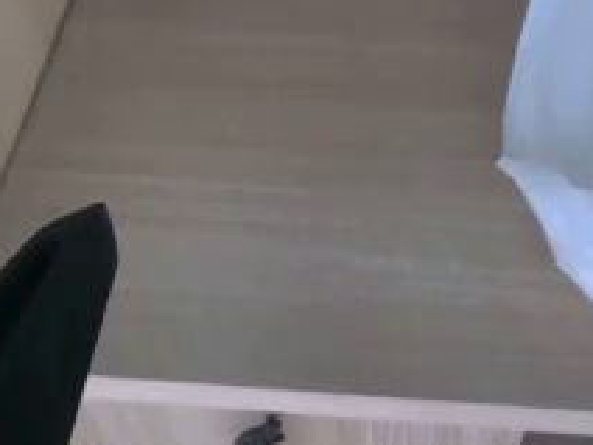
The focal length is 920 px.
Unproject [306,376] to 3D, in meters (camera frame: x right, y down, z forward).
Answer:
(0.005, 0.079, 0.470)

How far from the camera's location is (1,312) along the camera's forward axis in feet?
0.345

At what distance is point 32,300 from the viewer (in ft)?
0.351

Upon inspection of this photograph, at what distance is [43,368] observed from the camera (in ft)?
0.356

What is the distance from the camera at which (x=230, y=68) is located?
0.603 metres

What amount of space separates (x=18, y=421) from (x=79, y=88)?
51.8cm

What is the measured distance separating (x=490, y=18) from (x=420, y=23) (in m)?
0.047

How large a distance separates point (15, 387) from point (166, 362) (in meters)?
0.386

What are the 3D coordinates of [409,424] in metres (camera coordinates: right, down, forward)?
(0.062, 0.112, 0.507)

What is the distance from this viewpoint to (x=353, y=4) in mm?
632

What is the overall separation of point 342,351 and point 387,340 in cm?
2.4

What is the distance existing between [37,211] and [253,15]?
19.7 centimetres

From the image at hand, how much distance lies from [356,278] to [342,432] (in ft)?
0.302

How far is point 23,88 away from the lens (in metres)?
0.583

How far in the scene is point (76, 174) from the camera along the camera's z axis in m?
0.556

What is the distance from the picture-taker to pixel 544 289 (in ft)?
1.613

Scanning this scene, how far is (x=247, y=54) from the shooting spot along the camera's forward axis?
609 mm

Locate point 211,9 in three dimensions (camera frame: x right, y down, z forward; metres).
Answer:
(-0.056, -0.139, 0.635)
